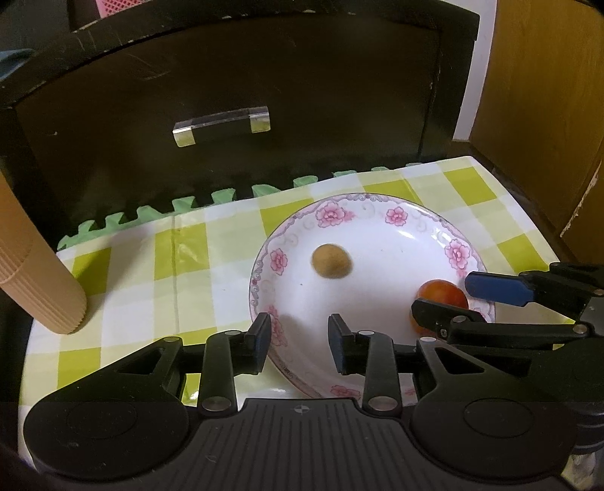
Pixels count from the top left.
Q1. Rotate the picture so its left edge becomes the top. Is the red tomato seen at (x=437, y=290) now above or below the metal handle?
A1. Below

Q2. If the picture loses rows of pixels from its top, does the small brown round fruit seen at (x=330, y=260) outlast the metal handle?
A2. Yes

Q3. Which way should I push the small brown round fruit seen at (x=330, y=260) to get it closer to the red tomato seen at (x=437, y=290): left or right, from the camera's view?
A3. Right

